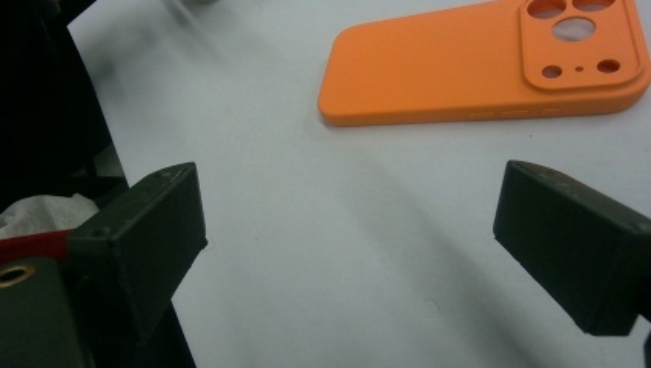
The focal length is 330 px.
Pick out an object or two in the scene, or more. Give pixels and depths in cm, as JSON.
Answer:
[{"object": "case", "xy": [484, 65], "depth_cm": 16.6}]

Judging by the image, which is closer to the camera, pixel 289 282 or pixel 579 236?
pixel 579 236

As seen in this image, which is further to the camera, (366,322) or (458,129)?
(458,129)

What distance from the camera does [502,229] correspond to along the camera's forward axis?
0.094m

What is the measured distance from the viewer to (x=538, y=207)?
0.080 meters

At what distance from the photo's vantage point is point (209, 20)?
1.047 ft

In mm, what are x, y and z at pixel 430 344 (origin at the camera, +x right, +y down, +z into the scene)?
(40, 62, 127)

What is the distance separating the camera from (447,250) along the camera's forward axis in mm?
141

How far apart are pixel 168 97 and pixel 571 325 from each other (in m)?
0.300

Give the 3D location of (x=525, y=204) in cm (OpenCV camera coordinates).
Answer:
(5.1, 0.5, 8.4)

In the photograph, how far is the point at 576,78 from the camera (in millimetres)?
143

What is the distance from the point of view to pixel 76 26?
45.2 cm

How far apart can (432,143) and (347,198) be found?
0.168ft

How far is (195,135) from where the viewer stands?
0.242 meters

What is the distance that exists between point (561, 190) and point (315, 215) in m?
0.116

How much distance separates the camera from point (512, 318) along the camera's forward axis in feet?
0.399

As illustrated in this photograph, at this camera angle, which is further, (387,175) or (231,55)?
(231,55)

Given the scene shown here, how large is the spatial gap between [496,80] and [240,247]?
15.5 cm
